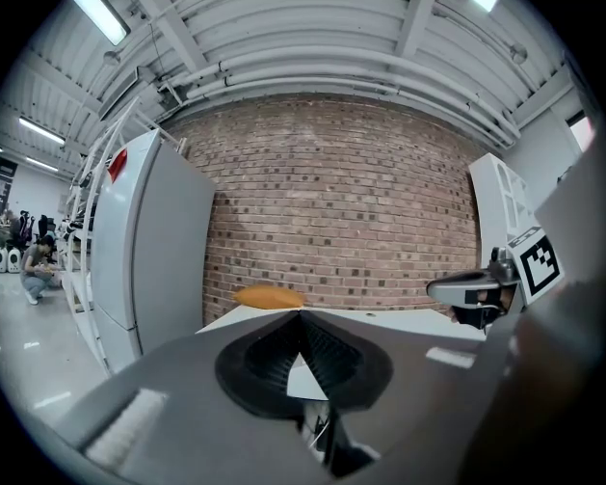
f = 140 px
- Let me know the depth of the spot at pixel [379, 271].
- Roughly 85.9 cm from the viewpoint.
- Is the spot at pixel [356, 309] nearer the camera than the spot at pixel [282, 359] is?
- No.
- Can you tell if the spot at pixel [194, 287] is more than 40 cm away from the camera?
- Yes.
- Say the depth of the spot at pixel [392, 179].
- 90.4 cm or so.
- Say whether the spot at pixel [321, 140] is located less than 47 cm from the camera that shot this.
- No.
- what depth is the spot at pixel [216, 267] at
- 92.3 cm, roughly.
